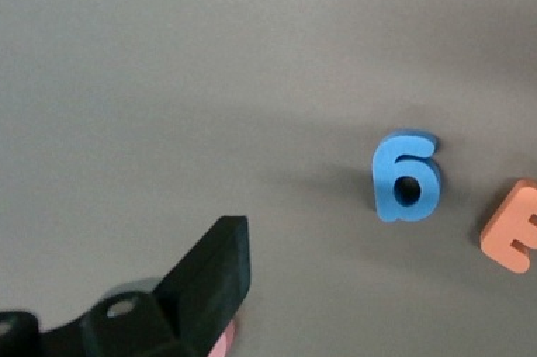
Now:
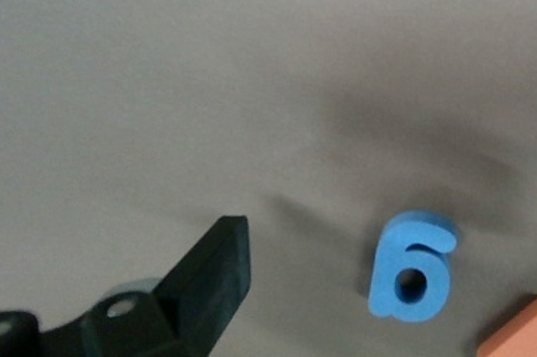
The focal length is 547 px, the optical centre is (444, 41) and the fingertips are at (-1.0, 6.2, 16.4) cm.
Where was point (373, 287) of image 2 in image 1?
[377, 198]
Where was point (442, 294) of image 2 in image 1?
[434, 191]
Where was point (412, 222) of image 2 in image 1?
[395, 138]
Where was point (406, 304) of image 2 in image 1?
[408, 206]
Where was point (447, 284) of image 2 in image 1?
[436, 182]
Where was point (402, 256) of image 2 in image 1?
[393, 168]
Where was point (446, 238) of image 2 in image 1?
[426, 145]
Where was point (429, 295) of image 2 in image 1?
[424, 195]
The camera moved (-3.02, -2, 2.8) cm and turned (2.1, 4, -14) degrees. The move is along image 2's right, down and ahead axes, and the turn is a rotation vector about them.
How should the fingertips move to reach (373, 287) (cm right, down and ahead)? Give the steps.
In image 1: (377, 198)
Lens distortion: small
With the camera's turn undone = (377, 198) rotated by (-2.1, -4, 14) degrees = (298, 196)
Parallax in y = 196 - 287 = -91 px
Pixels from centre = 196 - 41 = 155 px
Depth = (focal length · move down - pixels from centre · move ahead) / parallax = (547 · (-2) - 155 · 2.8) / (-91) = (-1094 - 434) / (-91) = -1528 / (-91) = 16.8 cm
Right of the camera = (x - centre x) · depth / focal length = (373 - 444) · 16.8 / 547 = -2.2 cm
Down from the camera = (y - centre y) · depth / focal length = (287 - 41) · 16.8 / 547 = 7.6 cm
Offset = (right, down, depth) - fingertips = (-2.2, 7.6, 16.8) - (-1.0, 6.2, 16.4) = (-1.2, 1.4, 0.4) cm
Between the fingers? maybe
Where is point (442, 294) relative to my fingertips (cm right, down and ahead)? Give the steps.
In image 1: (434, 191)
Lens distortion: small
With the camera's turn undone = (434, 191) rotated by (-2.1, -4, 14) degrees = (357, 202)
Parallax in y = 202 - 294 = -92 px
Pixels from centre = 202 - 41 = 161 px
Depth = (focal length · move down - pixels from centre · move ahead) / parallax = (547 · (-2) - 161 · 2.8) / (-92) = (-1094 - 450.8) / (-92) = -1544.8 / (-92) = 16.8 cm
Right of the camera = (x - centre x) · depth / focal length = (442 - 444) · 16.8 / 547 = -0.1 cm
Down from the camera = (y - centre y) · depth / focal length = (294 - 41) · 16.8 / 547 = 7.8 cm
Offset = (right, down, depth) - fingertips = (-0.1, 7.8, 16.8) - (-1.0, 6.2, 16.4) = (0.9, 1.6, 0.4) cm
Between the fingers? maybe
